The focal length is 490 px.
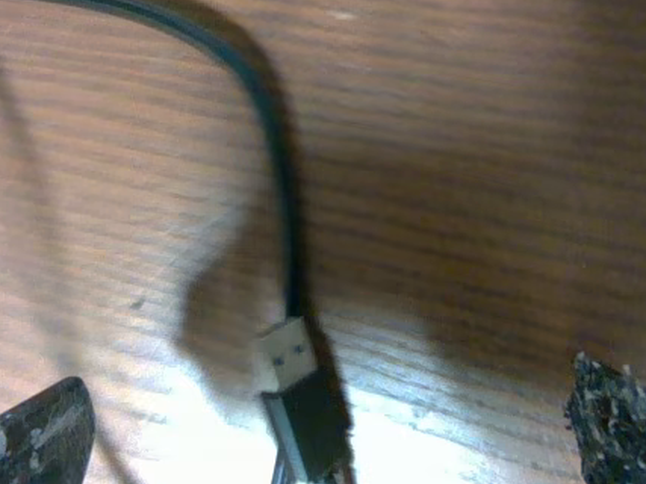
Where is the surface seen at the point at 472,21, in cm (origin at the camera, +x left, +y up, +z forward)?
(-3.0, 4.4, 9.8)

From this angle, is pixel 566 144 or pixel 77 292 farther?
pixel 77 292

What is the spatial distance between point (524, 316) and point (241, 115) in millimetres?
75

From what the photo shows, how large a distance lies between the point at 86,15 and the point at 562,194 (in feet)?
0.374

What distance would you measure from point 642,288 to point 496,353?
0.102ft

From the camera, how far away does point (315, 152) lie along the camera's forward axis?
0.108m

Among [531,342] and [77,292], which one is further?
[77,292]

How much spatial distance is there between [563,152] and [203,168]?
7.7cm

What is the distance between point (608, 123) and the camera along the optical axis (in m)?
0.095

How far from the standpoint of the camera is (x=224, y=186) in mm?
113

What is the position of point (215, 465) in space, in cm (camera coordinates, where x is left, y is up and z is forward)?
(2.7, -5.6, 12.2)

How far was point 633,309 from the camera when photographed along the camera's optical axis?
0.098 m

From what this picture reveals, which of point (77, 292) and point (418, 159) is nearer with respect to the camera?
point (418, 159)

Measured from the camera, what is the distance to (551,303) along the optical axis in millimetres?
101

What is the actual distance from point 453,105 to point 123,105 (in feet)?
0.249

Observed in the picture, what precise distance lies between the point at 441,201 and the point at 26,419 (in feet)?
0.277

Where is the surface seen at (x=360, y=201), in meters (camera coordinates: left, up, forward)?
(-0.008, 0.009, 0.107)

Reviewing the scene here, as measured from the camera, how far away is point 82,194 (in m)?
0.121

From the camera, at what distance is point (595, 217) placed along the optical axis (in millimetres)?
98

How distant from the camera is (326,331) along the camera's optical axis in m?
0.112

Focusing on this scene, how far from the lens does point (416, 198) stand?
104mm
